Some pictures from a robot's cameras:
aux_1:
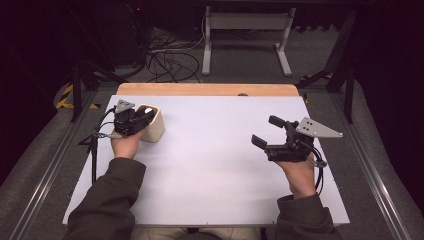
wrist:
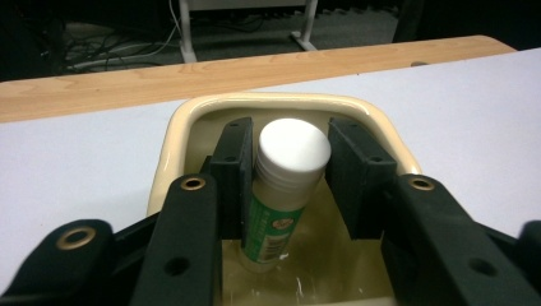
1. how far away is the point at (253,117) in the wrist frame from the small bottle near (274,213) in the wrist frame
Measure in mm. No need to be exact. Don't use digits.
thirty-six millimetres
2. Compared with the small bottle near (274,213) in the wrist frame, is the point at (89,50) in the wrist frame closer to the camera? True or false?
false
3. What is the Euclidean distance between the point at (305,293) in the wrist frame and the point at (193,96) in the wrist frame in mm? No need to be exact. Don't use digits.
two hundred twenty-nine millimetres
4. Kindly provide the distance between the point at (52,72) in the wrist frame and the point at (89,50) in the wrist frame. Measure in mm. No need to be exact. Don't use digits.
three hundred eighty-two millimetres
